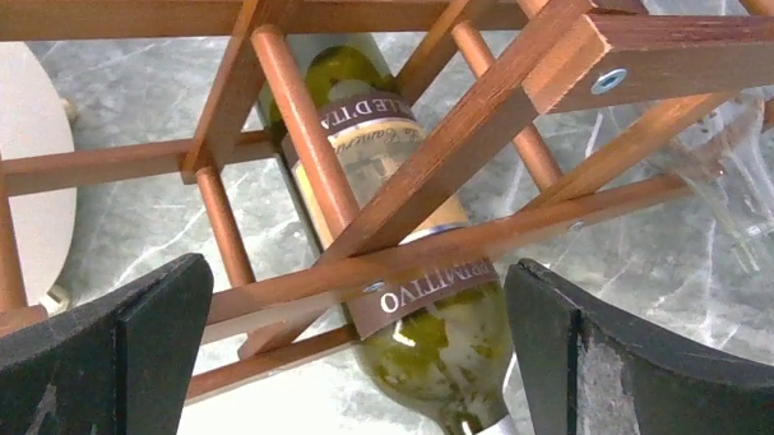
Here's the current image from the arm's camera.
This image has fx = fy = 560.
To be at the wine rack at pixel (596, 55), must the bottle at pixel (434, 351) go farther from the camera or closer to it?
closer
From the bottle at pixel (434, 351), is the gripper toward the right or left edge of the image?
left
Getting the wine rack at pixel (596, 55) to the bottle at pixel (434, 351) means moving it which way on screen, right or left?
left
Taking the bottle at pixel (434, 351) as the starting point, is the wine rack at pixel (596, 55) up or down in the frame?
up
